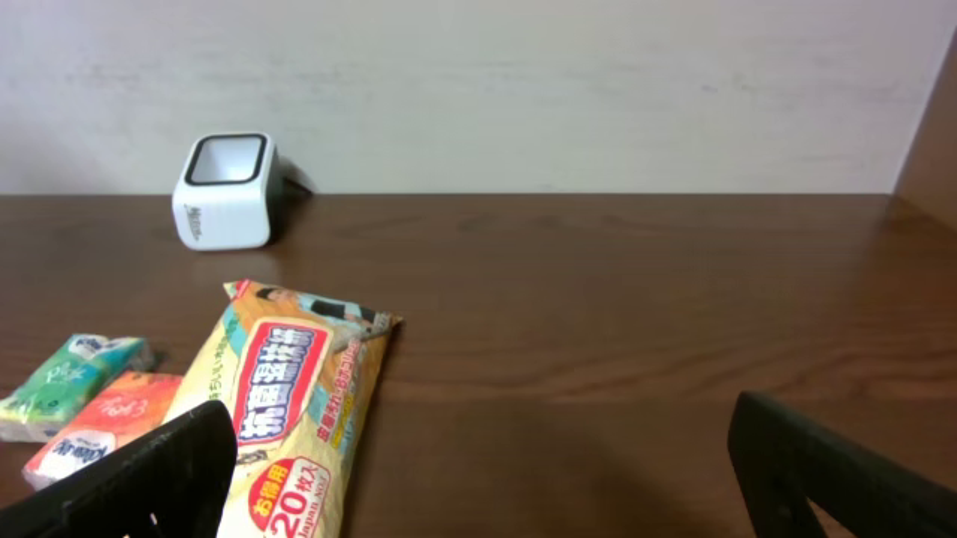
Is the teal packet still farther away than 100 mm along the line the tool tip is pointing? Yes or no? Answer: Yes
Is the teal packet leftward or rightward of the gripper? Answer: left
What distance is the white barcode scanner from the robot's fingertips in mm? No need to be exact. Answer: 446
